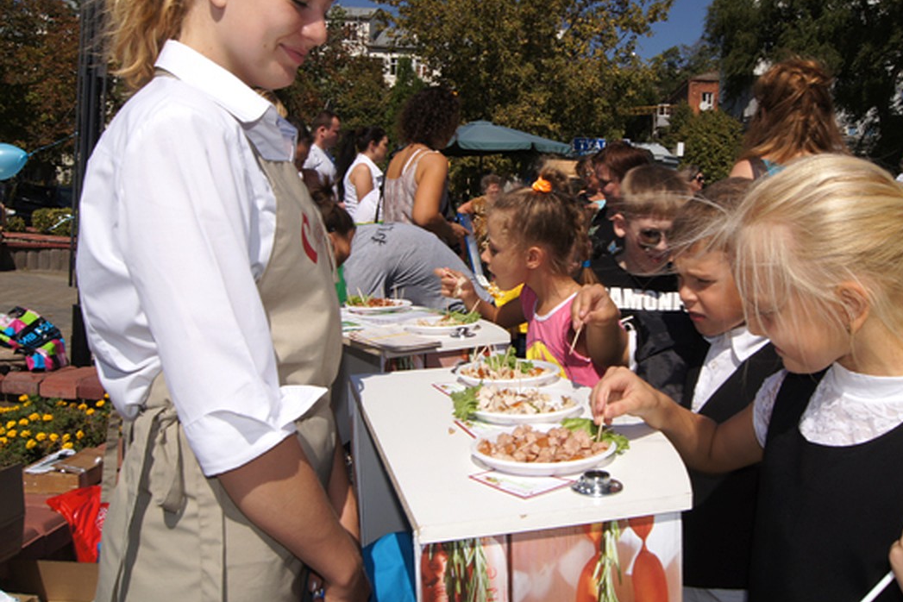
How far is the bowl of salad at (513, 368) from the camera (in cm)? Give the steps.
Opposite edges: (454, 371), (559, 371)
Actual span ≈ 33.1 cm
Span in the image = 559 - 454 = 105 px
Focal length ≈ 790 px
Depth = focal length × actual span / span in the image = 790 × 33.1 / 105 = 249.0 cm
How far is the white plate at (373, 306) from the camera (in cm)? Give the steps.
Opposite edges: (342, 309), (411, 304)
Actual span ≈ 36.0 cm
Span in the image = √((411 - 342)² + (309 - 304)²) = 69 px
Depth = focal length × actual span / span in the image = 790 × 36.0 / 69 = 412.2 cm
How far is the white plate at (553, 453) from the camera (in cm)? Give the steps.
Opposite edges: (472, 449), (616, 454)
Actual span ≈ 29.8 cm
Span in the image = √((616 - 472)² + (454 - 449)²) = 144 px
Depth = focal length × actual span / span in the image = 790 × 29.8 / 144 = 163.5 cm
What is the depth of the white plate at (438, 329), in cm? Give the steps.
Opposite edges: (405, 329), (478, 326)
Actual span ≈ 32.3 cm
Span in the image = √((478 - 405)² + (329 - 326)²) = 73 px
Depth = focal length × actual span / span in the image = 790 × 32.3 / 73 = 349.5 cm
